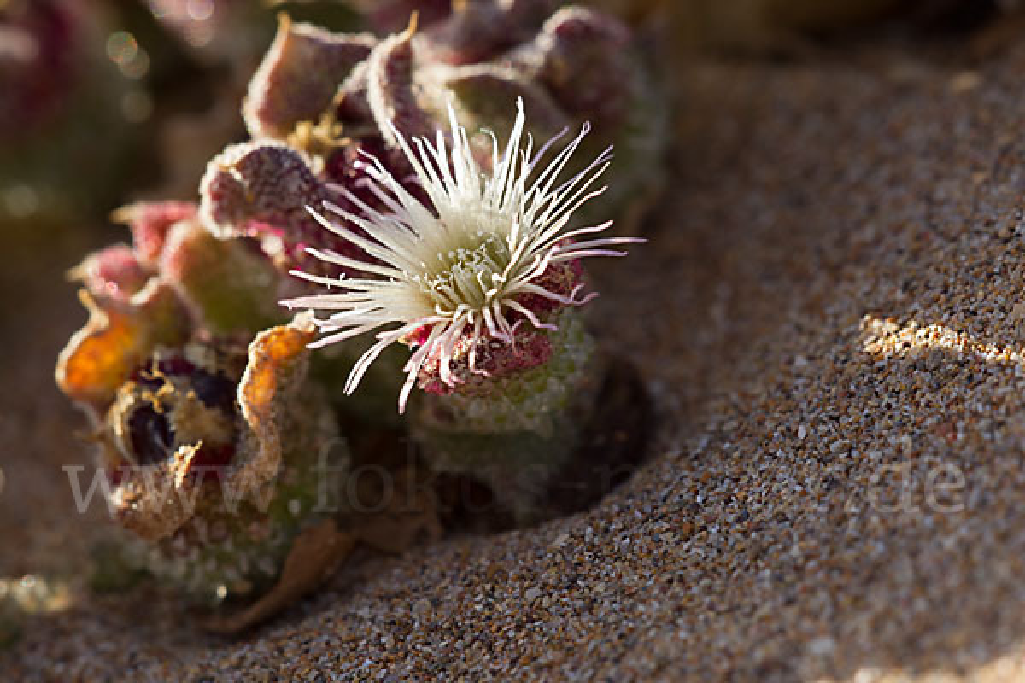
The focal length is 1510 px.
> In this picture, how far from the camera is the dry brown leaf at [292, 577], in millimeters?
126
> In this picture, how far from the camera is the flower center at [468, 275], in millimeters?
115
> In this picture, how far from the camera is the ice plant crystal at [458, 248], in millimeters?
118
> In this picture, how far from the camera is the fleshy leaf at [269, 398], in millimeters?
118
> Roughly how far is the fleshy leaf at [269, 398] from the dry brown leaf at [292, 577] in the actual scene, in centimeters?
1.7
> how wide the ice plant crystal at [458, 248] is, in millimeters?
26
